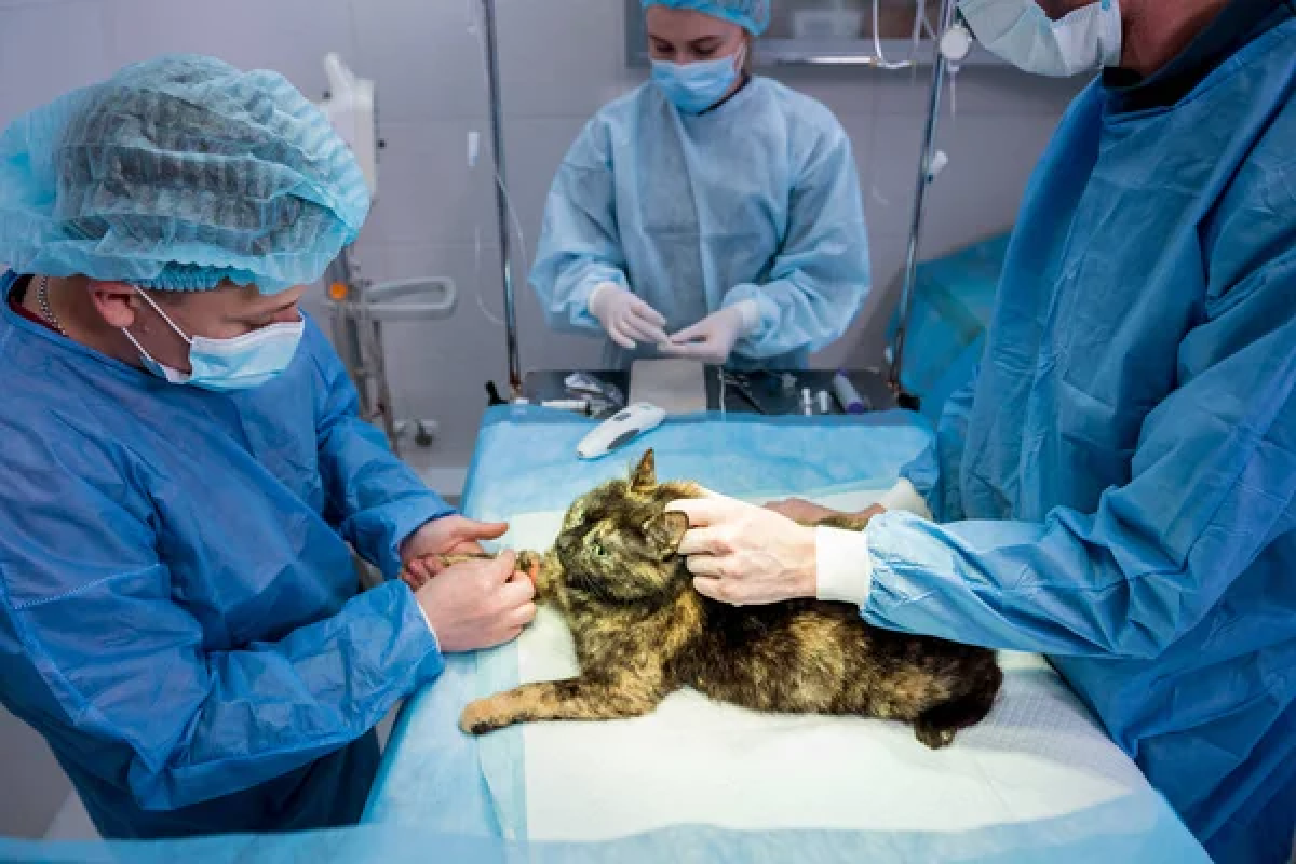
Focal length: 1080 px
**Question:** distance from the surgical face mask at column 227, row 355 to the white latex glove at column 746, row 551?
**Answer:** Best guess: 49.2 cm.

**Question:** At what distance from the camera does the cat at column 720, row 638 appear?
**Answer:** The cat at column 720, row 638 sits about 102.8 cm away.

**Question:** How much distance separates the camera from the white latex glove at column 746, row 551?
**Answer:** Depth: 97.0 cm.

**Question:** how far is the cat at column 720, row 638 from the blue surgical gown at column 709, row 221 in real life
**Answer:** Approximately 74.4 cm.

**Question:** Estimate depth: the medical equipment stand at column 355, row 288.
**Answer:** Around 190.8 cm.

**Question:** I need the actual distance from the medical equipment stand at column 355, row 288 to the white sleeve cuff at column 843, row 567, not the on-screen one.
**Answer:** Roughly 124.0 cm in a straight line.

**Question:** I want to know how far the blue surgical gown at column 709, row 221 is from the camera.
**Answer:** Looks like 157.7 cm.

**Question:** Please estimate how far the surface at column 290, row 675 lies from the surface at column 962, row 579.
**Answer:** 58.7 cm

